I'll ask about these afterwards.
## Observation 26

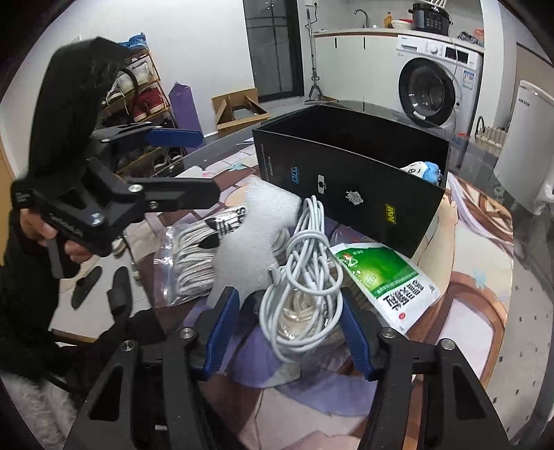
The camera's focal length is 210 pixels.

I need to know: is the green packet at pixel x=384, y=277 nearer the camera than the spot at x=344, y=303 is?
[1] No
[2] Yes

[1]

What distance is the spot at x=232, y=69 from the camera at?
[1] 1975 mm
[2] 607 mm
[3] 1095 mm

[3]

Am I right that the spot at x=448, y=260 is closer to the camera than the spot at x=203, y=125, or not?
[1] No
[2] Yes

[2]

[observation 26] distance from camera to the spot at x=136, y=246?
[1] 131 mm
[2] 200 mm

[2]

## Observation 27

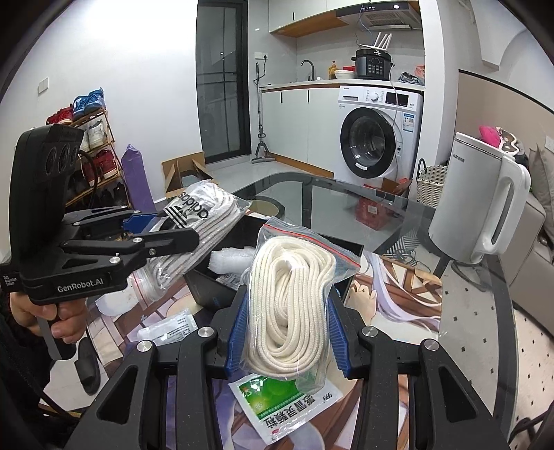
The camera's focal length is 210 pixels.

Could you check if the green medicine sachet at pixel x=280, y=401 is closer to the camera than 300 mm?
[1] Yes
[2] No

[1]

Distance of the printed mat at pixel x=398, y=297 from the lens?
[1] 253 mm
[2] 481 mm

[1]

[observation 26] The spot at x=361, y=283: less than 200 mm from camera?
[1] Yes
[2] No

[1]

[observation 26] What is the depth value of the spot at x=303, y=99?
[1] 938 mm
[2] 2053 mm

[2]

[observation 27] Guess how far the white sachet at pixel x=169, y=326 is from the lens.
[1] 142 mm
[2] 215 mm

[2]

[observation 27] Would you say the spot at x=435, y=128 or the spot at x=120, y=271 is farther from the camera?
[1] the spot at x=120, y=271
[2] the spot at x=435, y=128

[2]

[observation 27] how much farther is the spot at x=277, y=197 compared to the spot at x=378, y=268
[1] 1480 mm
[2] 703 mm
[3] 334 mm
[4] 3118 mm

[3]

